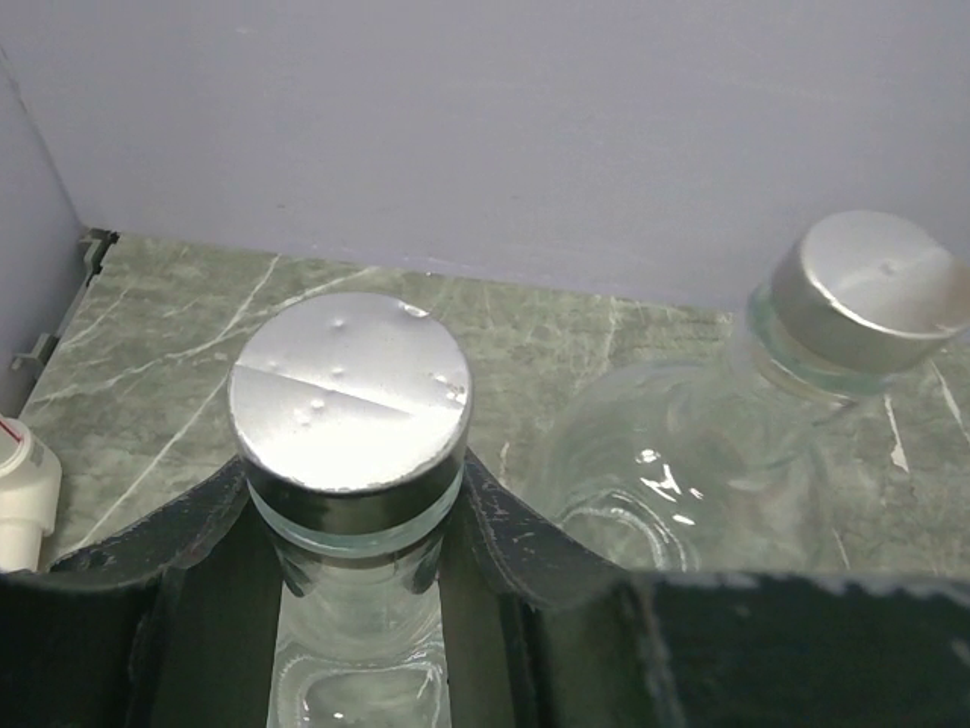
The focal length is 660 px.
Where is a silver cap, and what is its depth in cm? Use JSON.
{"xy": [876, 296], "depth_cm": 12.3}
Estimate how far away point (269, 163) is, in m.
0.400
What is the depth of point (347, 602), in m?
0.118
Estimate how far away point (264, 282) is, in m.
0.436
